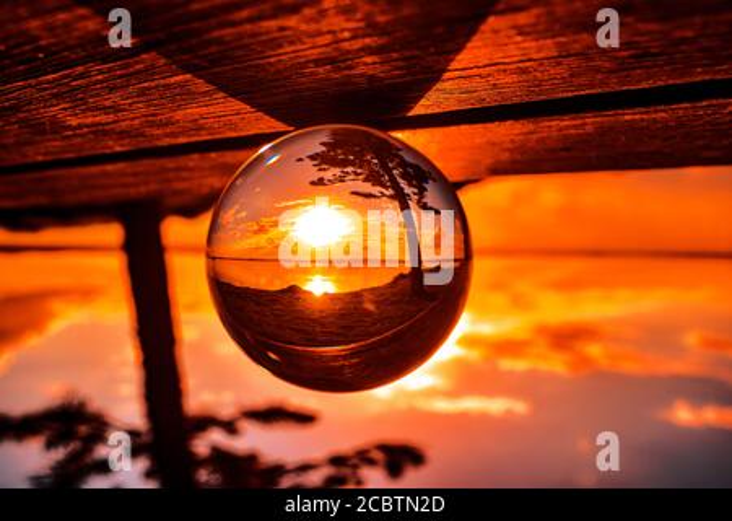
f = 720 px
Prompt: Let me know the depth of the glass lens ball at 340,259.
A. 14.9 centimeters B. 10.5 centimeters C. 30.2 centimeters D. 21.2 centimeters
Response: D

Prompt: how far apart pixel 283,253 and the glass lens ball at 340,259
A. 3.3 centimeters B. 1.7 centimeters
Response: B

Prompt: Let me know the depth of pixel 290,264.
A. 14.3 centimeters B. 21.3 centimeters
Response: B

Prompt: How far back from the lens is pixel 706,91?
A. 24.5 centimeters B. 51.6 centimeters C. 11.6 centimeters
Response: A

